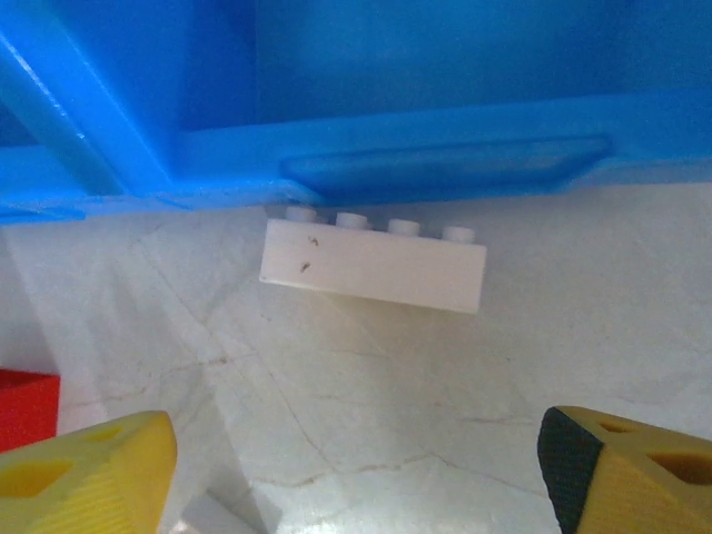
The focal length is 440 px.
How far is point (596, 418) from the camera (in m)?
0.082
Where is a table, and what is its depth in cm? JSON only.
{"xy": [445, 379], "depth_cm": 15.1}
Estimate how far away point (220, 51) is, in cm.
13.2
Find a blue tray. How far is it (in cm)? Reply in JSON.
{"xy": [445, 146], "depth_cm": 10.0}
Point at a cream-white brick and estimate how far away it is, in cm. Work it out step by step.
Pixel: (373, 266)
Edge pixels: (265, 242), (484, 273)
Size in the image = √((484 − 265)² + (273 − 242)²) = 221 px
Actual size ≈ 6.4 cm
Depth = focal length × actual size ÷ size in the image = 440 × 6.4 ÷ 221 = 12.7 cm
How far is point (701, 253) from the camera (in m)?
0.139
